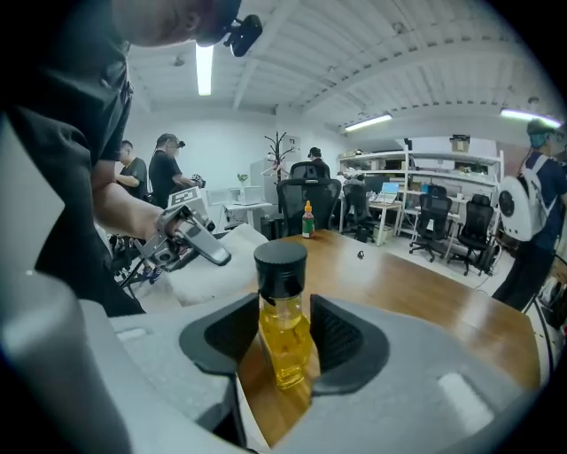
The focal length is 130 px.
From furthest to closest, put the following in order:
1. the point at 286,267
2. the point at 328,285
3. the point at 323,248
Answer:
1. the point at 323,248
2. the point at 328,285
3. the point at 286,267

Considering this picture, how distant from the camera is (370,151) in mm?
3984

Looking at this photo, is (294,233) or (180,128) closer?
(294,233)

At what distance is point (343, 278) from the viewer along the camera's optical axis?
0.358 m

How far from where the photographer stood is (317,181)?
963 millimetres

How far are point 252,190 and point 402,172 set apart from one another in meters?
3.161

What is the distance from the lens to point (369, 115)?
2.461m

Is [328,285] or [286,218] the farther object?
[286,218]

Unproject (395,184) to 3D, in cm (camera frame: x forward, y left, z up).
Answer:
(208.0, -214.7, 82.8)

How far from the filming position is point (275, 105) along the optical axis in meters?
2.504

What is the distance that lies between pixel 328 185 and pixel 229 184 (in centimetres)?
222.8

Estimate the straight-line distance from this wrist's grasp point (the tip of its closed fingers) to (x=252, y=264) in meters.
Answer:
0.084

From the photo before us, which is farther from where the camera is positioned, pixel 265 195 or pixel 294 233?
pixel 265 195

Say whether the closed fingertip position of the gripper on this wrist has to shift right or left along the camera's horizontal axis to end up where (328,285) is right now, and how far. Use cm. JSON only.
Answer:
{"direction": "right", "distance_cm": 12.7}

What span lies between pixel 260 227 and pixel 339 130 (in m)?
3.945

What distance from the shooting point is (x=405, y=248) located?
77.54 inches

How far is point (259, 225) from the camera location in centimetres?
242.3

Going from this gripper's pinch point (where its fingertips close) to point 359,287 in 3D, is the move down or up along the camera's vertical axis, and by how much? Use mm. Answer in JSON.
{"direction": "down", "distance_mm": 108}

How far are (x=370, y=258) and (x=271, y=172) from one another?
1778 millimetres

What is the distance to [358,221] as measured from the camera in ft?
7.826

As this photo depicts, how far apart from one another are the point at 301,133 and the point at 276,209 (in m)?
2.178

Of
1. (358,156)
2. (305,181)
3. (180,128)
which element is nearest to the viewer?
(305,181)

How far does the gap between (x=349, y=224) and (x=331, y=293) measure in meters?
2.781

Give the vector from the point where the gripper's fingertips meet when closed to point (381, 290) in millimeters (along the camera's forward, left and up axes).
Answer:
(184, -265, -113)

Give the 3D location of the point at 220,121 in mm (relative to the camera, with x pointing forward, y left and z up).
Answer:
(2206, 1327, 2205)

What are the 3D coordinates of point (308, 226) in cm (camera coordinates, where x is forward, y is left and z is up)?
(63.4, -11.8, 0.6)

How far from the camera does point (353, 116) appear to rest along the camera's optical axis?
2.784 meters
